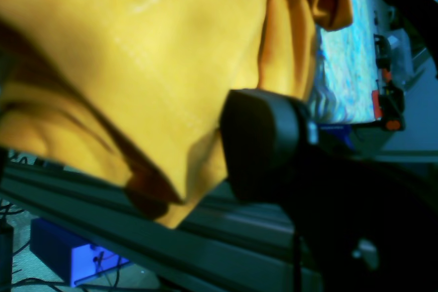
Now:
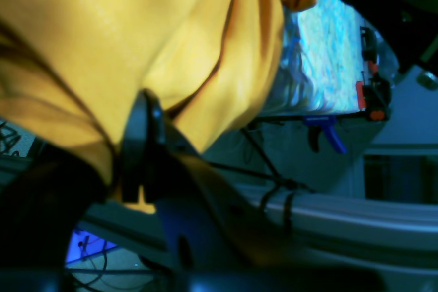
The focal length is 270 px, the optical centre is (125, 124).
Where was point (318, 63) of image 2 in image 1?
[339, 75]
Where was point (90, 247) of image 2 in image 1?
[105, 262]
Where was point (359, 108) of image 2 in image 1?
[375, 117]
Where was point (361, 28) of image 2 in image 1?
[375, 36]
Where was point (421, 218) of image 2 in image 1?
out of view
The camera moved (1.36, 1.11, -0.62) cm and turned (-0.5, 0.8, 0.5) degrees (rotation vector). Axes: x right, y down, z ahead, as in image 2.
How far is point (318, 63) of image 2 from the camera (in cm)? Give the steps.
Match in image 1: (339, 75)
Lens distortion: small
With the camera's turn undone = (339, 75) rotated by (0.5, -0.8, -0.5) degrees = (333, 71)
Disparity in x = 333 - 318 = 15 px
Pixels from centre = 333 - 125 = 208 px
Depth = (focal length * move right - pixels from centre * move ahead) / disparity = (270 * 1.36 - 208 * (-0.62)) / 15 = (367.2 - (-128.96)) / 15 = 496.16 / 15 = 33.1 cm
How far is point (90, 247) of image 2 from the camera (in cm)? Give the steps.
Match in image 1: (105, 262)
Lens distortion: small
With the camera's turn undone = (105, 262) rotated by (0.5, -0.8, -0.5) degrees = (102, 259)
Disparity in x = 102 - 90 = 12 px
Pixels from centre = 102 - 125 = -23 px
Depth = (focal length * move right - pixels from centre * move ahead) / disparity = (270 * 1.36 - (-23) * (-0.62)) / 12 = (367.2 - 14.26) / 12 = 352.94 / 12 = 29.4 cm
